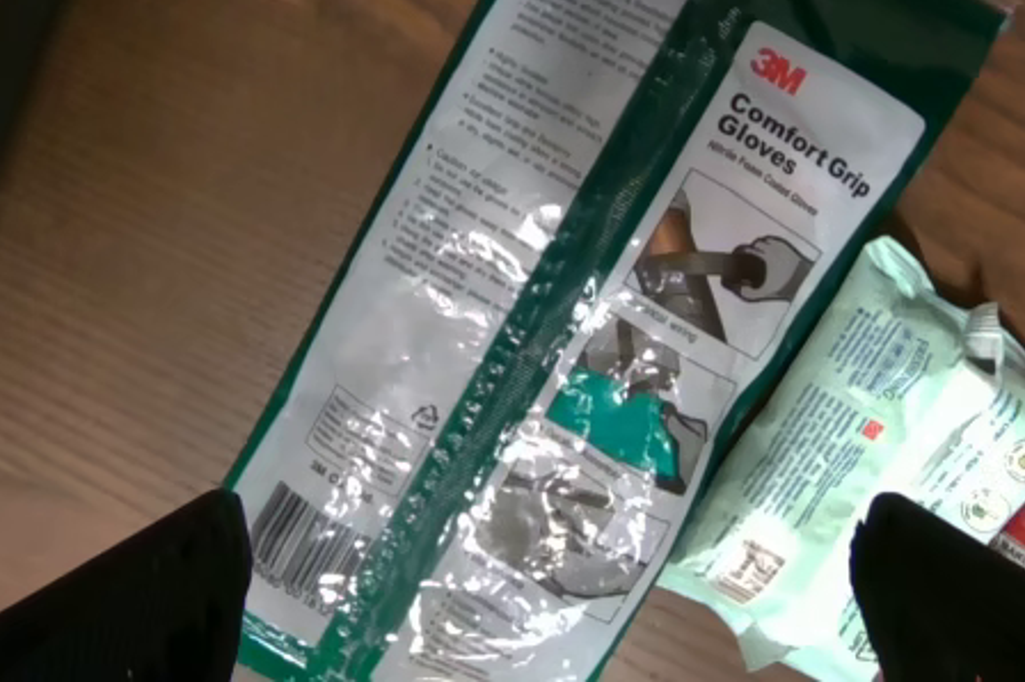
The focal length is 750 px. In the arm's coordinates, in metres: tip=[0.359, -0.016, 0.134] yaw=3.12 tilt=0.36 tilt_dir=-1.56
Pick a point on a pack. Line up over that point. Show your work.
Pack: pixel (914, 410)
Going straight down, the gripper lands at: (546, 342)
Offset right in the image ≈ 0.105 m
Offset up in the image ≈ -0.017 m
Image right, in the arm's axes = (cos(yaw), sin(yaw)) = (cos(3.12), sin(3.12)) = (-1.000, 0.022)
Image up, in the arm's axes = (-sin(yaw), cos(yaw)) = (-0.022, -1.000)
Move = offset right × image right + offset up × image up = 0.105 × (-1.000, 0.022) + (-0.017) × (-0.022, -1.000) = (-0.105, 0.019) m
Goal = tip + move = (0.359, -0.016) + (-0.105, 0.019) = (0.254, 0.003) m
Length of the move = √((-0.105)² + 0.019²) = 0.107 m
Lined up already (within 0.02 m)? 0.107 ≥ 0.02, so no
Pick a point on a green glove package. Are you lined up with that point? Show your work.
Green glove package: pixel (714, 62)
Going straight down, the gripper lands at: (546, 342)
Offset right in the image ≈ 0.047 m
Offset up in the image ≈ 0.081 m
Image right, in the arm's axes = (cos(yaw), sin(yaw)) = (cos(3.12), sin(3.12)) = (-1.000, 0.022)
Image up, in the arm's axes = (-sin(yaw), cos(yaw)) = (-0.022, -1.000)
Move = offset right × image right + offset up × image up = 0.047 × (-1.000, 0.022) + 0.081 × (-0.022, -1.000) = (-0.049, -0.080) m
Goal = tip + move = (0.359, -0.016) + (-0.049, -0.080) = (0.310, -0.096) m
Length of the move = √((-0.049)² + (-0.080)²) = 0.094 m
Lined up (within 0.02 m)? 0.094 ≥ 0.02, so no
